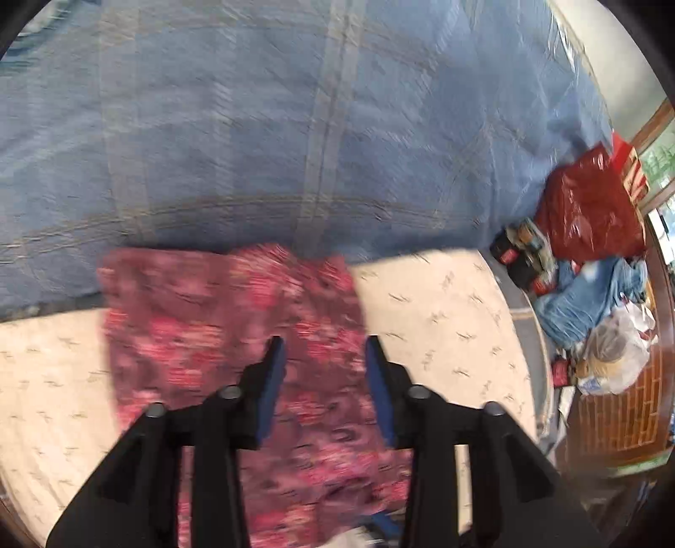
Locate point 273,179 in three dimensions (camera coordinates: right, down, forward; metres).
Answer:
(-0.041, -0.073, 0.185)

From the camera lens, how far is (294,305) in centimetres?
22.4

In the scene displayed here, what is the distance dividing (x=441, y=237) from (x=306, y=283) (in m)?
0.173

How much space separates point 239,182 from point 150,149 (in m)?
0.073

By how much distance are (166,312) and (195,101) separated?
0.161 m

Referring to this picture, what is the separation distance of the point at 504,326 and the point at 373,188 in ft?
0.802

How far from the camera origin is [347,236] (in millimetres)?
249

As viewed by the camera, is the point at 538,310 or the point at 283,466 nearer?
the point at 283,466

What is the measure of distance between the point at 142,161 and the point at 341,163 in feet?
0.495

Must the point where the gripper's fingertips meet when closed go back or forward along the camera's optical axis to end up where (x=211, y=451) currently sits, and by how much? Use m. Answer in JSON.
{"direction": "back", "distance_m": 0.080}

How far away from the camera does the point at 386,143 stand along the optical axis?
187 millimetres

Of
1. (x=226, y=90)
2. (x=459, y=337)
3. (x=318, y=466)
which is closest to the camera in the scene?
(x=226, y=90)

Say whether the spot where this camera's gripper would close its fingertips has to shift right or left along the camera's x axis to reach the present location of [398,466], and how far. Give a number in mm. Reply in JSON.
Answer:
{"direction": "right", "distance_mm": 64}

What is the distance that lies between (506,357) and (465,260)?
13.8 cm

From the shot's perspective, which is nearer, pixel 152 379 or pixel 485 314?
pixel 152 379

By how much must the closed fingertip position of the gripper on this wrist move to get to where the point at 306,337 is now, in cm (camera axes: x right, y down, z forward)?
(-1.7, 1.7, 8.4)

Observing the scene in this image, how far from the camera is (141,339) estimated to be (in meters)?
0.170

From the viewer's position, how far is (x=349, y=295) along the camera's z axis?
0.774 feet

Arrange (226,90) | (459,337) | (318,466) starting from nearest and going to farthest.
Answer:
(226,90) → (318,466) → (459,337)

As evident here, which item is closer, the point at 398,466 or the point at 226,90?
the point at 226,90

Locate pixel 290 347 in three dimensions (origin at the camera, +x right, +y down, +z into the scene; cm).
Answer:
(-3.0, 5.8, 20.7)

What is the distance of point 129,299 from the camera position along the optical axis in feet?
0.566

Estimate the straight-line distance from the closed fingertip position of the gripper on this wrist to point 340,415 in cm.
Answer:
9.8

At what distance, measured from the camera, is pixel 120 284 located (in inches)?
6.51

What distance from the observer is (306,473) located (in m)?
0.162

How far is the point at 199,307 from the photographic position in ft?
0.643

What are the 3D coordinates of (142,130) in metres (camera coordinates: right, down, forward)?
(-0.120, -0.096, 0.119)
